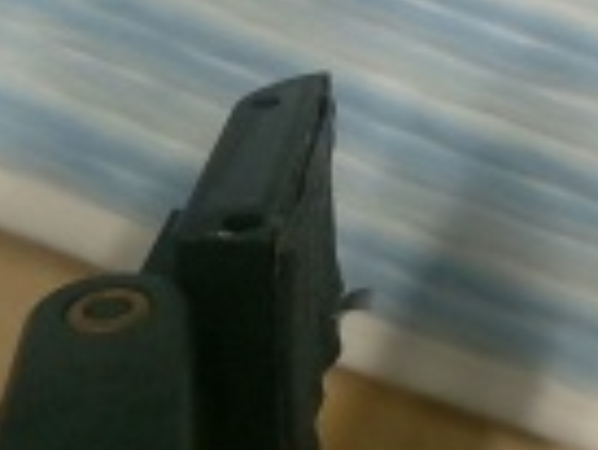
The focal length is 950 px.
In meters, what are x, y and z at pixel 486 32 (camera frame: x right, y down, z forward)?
(0.028, -0.028, 0.135)

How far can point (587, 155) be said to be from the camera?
5.30 inches

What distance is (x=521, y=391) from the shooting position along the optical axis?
0.439 feet

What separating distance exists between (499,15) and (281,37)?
3.2 cm

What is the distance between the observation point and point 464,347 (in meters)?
0.135

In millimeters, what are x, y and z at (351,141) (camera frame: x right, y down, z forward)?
(8, -12, 137)

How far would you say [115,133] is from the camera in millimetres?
134

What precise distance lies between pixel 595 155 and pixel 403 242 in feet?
0.101

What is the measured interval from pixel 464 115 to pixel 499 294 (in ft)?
0.086

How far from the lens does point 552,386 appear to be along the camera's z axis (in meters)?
0.134

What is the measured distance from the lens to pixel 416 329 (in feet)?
0.445

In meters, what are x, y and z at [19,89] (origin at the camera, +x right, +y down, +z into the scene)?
(-0.038, -0.019, 0.134)

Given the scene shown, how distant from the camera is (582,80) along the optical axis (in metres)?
0.135

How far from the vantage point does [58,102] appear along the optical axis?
13.4 centimetres

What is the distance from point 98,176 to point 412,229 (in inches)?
1.74

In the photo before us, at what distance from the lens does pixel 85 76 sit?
0.134 metres
